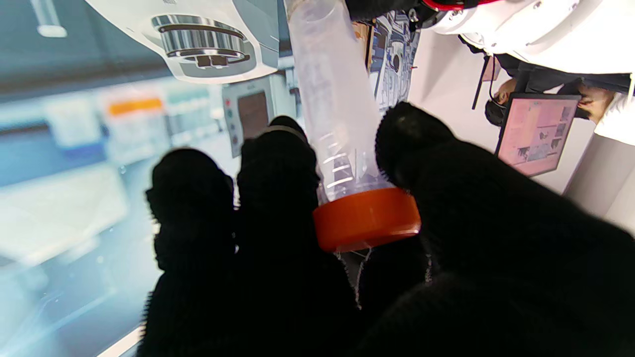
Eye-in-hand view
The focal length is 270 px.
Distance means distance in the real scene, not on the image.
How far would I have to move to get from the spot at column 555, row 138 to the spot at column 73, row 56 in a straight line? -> It's about 1.38 m.
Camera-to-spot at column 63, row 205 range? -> The spot at column 63, row 205 sits about 0.52 m away.
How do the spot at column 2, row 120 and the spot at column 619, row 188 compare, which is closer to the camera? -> The spot at column 2, row 120, I think.
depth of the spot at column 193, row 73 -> I'd say 0.72 m.
